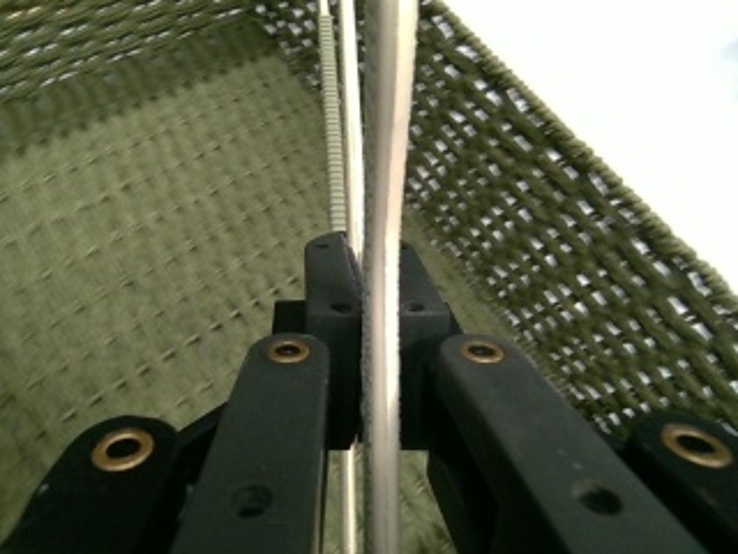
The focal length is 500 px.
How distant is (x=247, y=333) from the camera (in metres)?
0.264

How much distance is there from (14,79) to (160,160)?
0.092m

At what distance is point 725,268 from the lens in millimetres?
384

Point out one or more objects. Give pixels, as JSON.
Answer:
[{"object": "pale strip", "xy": [386, 174]}]

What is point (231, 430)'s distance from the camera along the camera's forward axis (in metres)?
0.060

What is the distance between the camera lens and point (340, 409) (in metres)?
0.087

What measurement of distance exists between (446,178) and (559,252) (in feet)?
0.238

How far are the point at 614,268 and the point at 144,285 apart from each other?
0.759ft

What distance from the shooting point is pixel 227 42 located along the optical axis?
338 millimetres

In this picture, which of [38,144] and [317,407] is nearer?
[317,407]

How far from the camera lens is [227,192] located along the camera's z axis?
293 mm

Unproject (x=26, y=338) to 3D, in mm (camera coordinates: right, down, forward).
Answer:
(-170, 30, 233)

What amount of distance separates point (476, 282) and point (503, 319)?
0.088 feet

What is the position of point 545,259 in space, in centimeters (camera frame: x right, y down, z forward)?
(8.8, -0.9, 26.0)

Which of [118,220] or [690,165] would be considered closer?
[118,220]

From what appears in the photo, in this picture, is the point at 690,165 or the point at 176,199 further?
the point at 690,165

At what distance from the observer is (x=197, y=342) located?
0.254 metres

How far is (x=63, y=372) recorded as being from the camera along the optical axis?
231 mm
